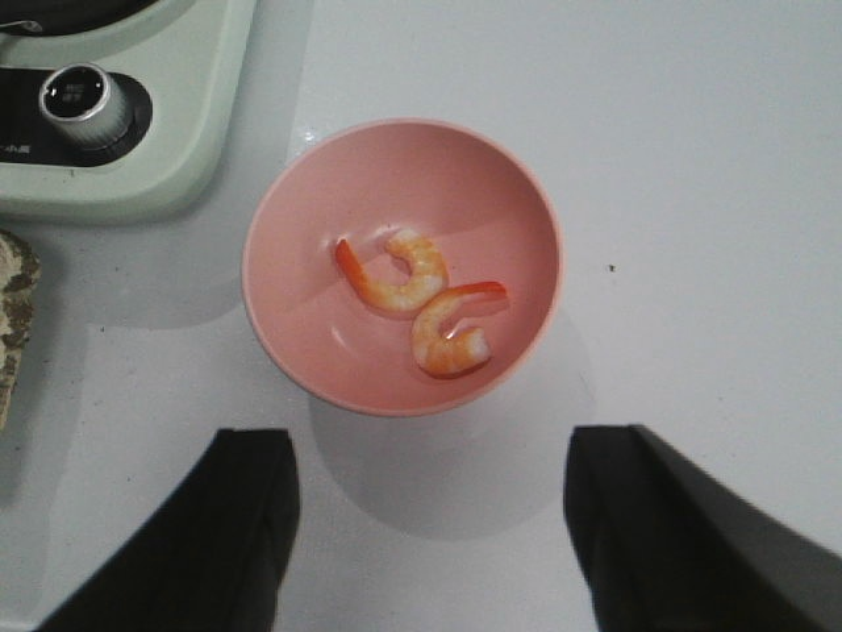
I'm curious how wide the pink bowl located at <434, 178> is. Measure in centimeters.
13.2cm
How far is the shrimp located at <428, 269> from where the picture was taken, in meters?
0.317m
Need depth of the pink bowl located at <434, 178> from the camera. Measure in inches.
12.1in
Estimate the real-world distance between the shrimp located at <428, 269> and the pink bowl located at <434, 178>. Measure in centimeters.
4.4cm
